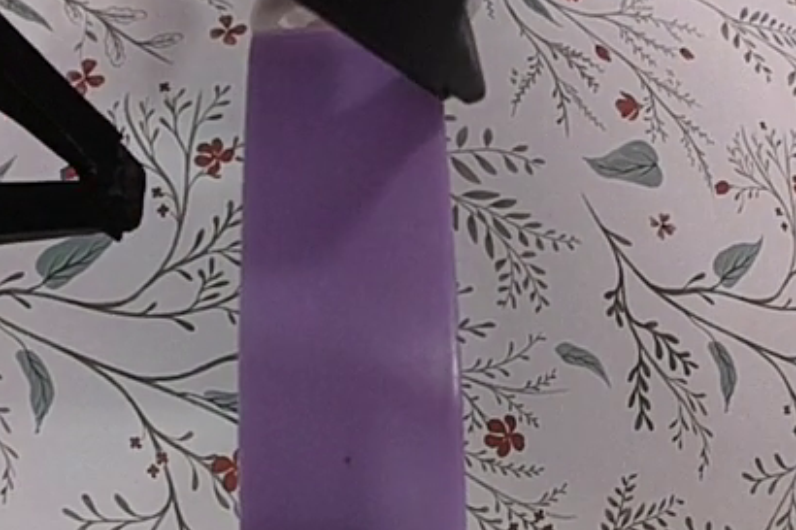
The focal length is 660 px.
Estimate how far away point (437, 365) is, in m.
0.08
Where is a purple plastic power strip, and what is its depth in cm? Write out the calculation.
Pixel: (352, 406)
Edges: (242, 400), (459, 396)
Apparent span = √((459 − 242)² + (400 − 396)²) = 217 px
Physical span ≈ 2.8 cm
Depth = focal length × physical span ÷ apparent span = 660 × 2.8 ÷ 217 = 8.5 cm
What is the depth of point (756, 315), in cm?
23.4
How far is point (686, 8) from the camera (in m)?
0.25
